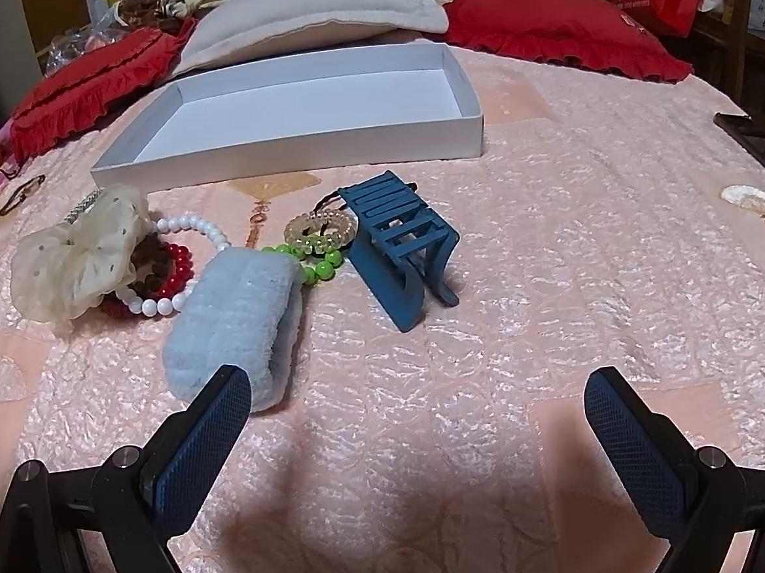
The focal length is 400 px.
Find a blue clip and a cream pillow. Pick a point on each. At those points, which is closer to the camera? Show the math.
Blue clip: at (401, 248), depth ~ 16.1 cm
Cream pillow: at (314, 8), depth ~ 46.1 cm
Compare the depths: 16.1 < 46.1
Closer: blue clip
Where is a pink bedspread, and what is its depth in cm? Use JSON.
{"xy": [430, 487], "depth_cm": 13.3}
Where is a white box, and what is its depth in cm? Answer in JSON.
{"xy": [365, 103], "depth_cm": 36.6}
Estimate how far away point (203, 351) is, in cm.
13.8
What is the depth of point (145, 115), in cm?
35.1
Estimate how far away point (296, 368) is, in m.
0.17
